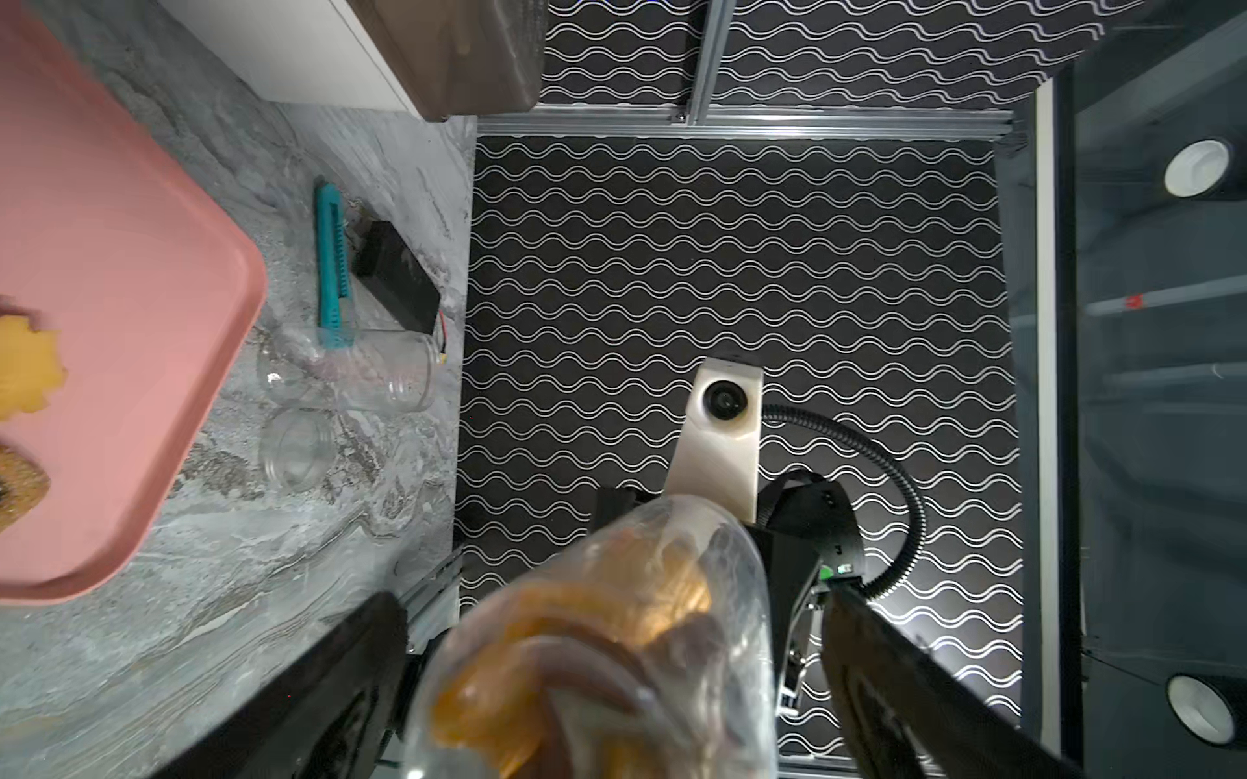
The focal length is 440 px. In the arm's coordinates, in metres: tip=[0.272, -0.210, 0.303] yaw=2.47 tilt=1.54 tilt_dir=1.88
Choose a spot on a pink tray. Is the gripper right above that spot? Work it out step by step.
Pink tray: at (132, 269)
Going straight down, the gripper lands: left of the image
Gap right in the image ≈ 0.157 m
Gap up in the image ≈ -0.081 m
Image right, in the arm's axes = (cos(yaw), sin(yaw)) = (cos(2.47), sin(2.47)) = (-0.783, 0.622)
Image up, in the arm's axes = (-sin(yaw), cos(yaw)) = (-0.622, -0.783)
Move = gap right × image right + gap up × image up = 0.157 × (-0.783, 0.622) + (-0.081) × (-0.622, -0.783) = (-0.073, 0.161) m
Target = tip + move = (0.272, -0.210) + (-0.073, 0.161) = (0.199, -0.049) m
Distance to move = √((-0.073)² + 0.161²) = 0.177 m
Lined up (within 0.02 m)? 0.177 ≥ 0.02, so no
